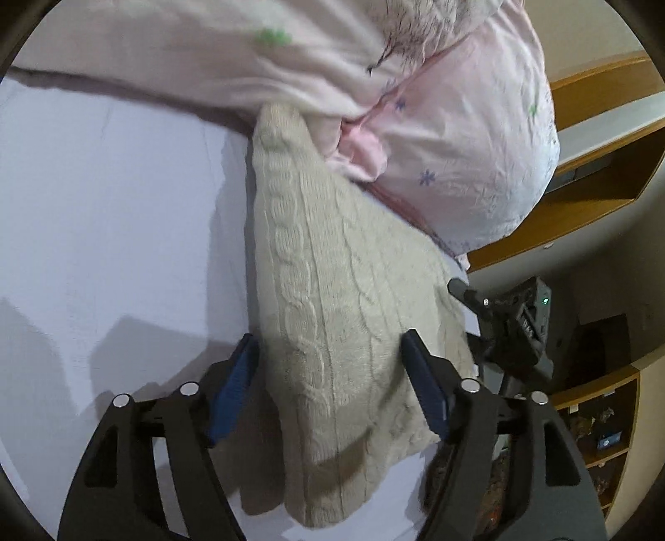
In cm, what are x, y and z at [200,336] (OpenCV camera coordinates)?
(-5.2, 2.3, 9.4)

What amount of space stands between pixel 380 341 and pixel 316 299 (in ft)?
0.112

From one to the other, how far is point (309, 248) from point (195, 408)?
78 mm

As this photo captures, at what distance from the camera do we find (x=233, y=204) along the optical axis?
127 millimetres

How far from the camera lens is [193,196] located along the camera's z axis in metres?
0.109

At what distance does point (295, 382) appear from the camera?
0.293ft

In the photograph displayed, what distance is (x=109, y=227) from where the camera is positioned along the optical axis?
7.4cm

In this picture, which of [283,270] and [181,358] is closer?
[181,358]

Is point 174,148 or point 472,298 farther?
point 472,298

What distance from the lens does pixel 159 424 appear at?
5.5 cm

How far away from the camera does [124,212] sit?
3.16 inches

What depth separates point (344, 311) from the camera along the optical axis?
0.347 ft

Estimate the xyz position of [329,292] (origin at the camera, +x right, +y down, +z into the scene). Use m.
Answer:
(0.000, 0.005, 0.106)

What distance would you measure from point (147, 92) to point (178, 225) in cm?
9.9

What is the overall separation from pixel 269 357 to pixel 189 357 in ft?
0.108

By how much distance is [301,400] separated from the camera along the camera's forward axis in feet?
0.285

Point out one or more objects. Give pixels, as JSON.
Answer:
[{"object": "folded cream cable-knit sweater", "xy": [333, 291]}, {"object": "white bed sheet", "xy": [104, 208]}]

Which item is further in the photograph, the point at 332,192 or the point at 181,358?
the point at 332,192
